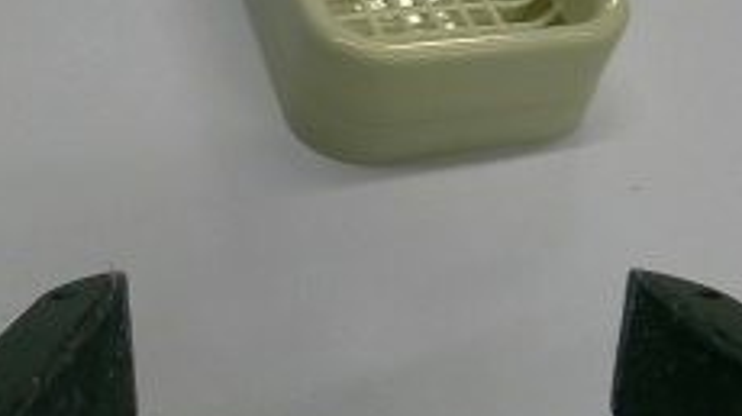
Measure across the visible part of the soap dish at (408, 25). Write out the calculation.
Real span ≈ 9.4 cm
Endpoints: (256, 25), (624, 25)
Span in pixels = 624 - 256 = 368 px
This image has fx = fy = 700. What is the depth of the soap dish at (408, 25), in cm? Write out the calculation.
Distance = focal length · real span / span in pixels = 700 · 9.4 / 368 = 17.9 cm
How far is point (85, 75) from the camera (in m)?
0.19
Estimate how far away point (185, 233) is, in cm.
16.3
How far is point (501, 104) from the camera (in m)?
0.17
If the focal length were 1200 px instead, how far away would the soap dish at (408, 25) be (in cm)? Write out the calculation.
Distance = focal length · real span / span in pixels = 1200 · 9.4 / 368 = 30.7 cm
